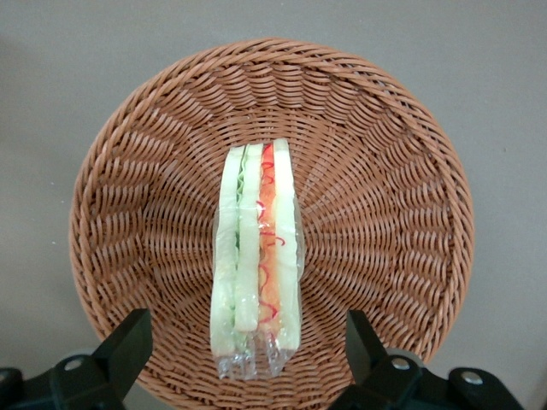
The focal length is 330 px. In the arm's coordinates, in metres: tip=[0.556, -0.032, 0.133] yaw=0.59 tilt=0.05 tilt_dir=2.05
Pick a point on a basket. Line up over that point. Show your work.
Basket: at (385, 214)
Going straight down, the gripper lands at: (252, 307)
Offset right in the image ≈ 0.105 m
Offset up in the image ≈ 0.033 m
Image right, in the arm's axes = (cos(yaw), sin(yaw)) = (cos(0.59), sin(0.59)) = (0.831, 0.556)
Image up, in the arm's axes = (-sin(yaw), cos(yaw)) = (-0.556, 0.831)
Move = offset right * image right + offset up * image up = 0.105 * (0.831, 0.556) + 0.033 * (-0.556, 0.831) = (0.069, 0.086) m
New position = tip + move = (0.556, -0.032) + (0.069, 0.086) = (0.625, 0.054) m
Distance to move = sqrt(0.069^2 + 0.086^2) = 0.110 m
Already lined up (within 0.02 m)? 0.110 >= 0.02, so no
